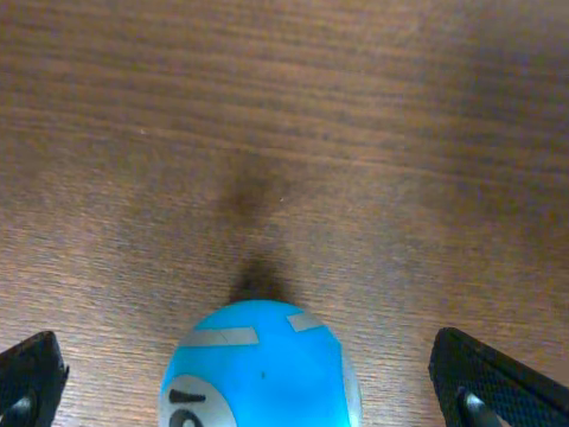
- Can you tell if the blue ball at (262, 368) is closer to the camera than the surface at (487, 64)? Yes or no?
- yes
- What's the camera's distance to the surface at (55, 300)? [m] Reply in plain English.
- The camera sees the surface at (55, 300) at a depth of 0.147 metres.
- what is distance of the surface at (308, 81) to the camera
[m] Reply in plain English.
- From where the picture was taken, the surface at (308, 81) is about 0.151 metres away.
